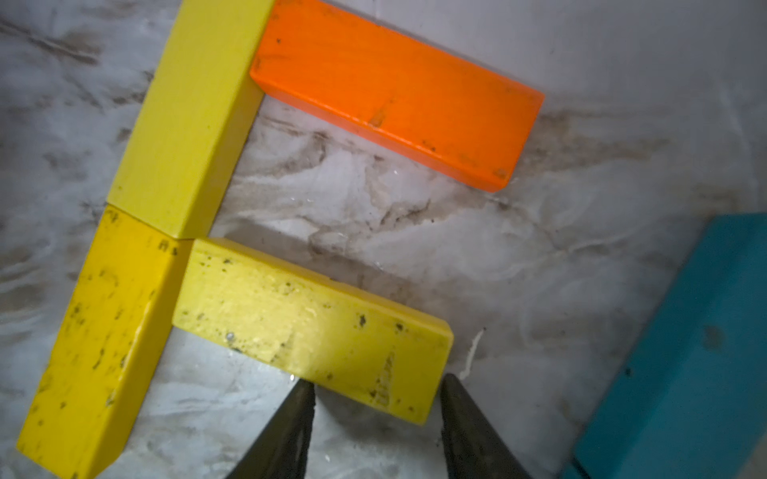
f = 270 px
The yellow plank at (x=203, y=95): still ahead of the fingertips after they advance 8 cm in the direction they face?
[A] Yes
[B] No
B
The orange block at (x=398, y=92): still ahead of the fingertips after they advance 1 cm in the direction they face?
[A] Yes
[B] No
A
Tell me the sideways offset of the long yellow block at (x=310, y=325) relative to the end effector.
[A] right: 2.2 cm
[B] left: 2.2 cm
B
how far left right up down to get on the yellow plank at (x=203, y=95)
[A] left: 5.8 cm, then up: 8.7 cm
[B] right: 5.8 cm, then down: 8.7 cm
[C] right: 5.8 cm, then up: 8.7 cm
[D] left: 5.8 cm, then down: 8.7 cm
A
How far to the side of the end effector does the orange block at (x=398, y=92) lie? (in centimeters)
Right: 0.5 cm.
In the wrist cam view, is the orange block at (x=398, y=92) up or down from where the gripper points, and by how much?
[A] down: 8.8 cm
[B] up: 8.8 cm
B
